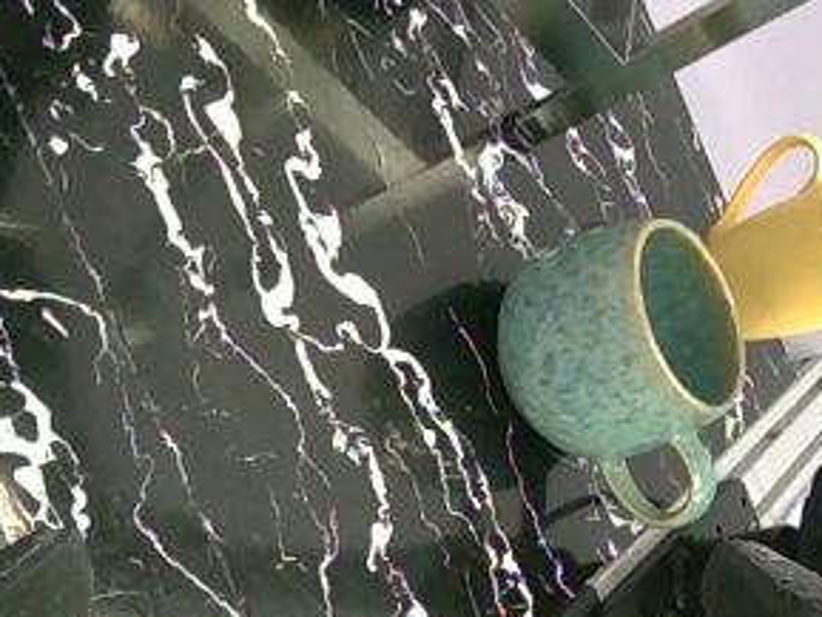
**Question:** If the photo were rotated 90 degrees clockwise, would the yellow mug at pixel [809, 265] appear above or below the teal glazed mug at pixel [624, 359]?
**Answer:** below

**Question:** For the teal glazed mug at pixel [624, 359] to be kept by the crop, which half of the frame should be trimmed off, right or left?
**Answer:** left

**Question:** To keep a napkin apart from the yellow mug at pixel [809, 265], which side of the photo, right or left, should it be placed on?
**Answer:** left

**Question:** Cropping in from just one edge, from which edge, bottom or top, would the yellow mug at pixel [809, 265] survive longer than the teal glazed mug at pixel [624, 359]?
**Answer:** bottom

